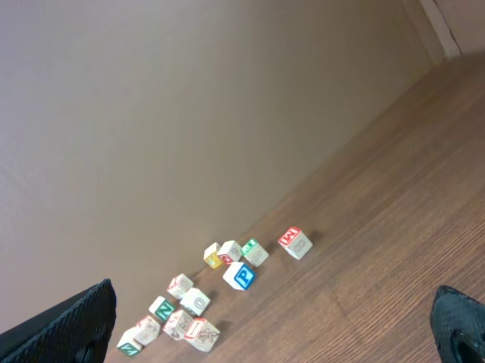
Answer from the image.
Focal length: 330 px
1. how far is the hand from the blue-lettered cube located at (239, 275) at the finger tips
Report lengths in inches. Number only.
16.2
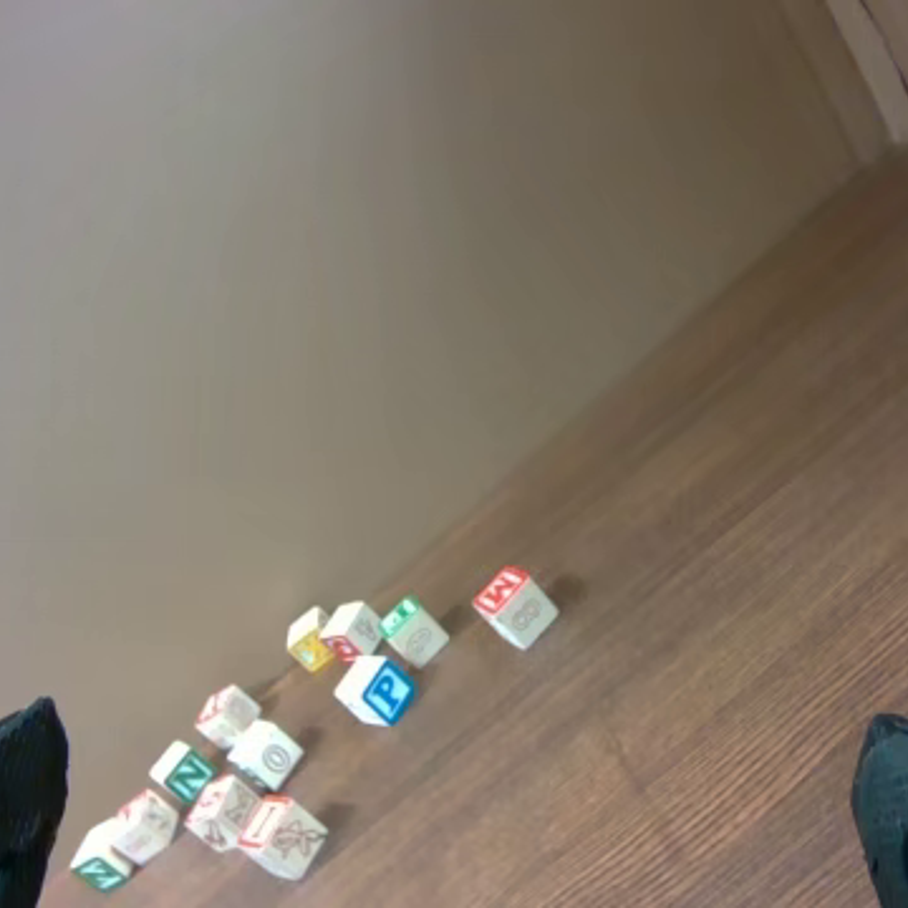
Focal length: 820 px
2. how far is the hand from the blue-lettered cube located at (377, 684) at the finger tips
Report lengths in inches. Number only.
16.2
